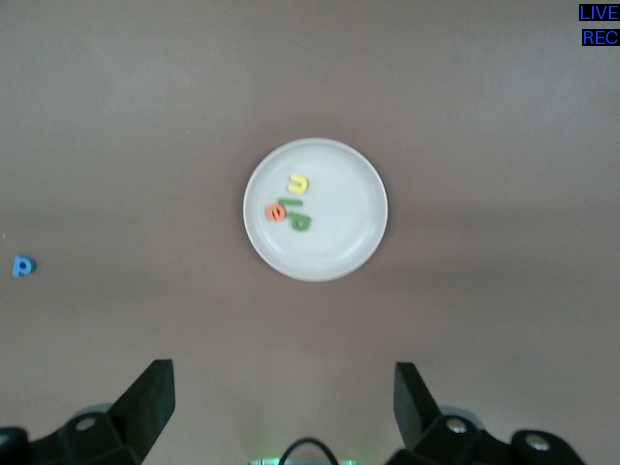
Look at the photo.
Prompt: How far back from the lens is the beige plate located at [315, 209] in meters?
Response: 0.538

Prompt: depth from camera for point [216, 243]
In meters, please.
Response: 0.555

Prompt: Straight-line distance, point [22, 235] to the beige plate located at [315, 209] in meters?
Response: 0.438

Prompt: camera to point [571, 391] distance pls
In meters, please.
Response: 0.617

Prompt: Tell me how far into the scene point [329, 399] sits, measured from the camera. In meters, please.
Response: 0.624

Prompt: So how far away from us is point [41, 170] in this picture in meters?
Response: 0.527

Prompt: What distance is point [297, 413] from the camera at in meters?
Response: 0.632

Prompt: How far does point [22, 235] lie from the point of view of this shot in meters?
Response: 0.553

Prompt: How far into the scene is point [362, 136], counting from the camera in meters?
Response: 0.513

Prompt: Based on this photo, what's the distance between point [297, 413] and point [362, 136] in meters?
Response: 0.465

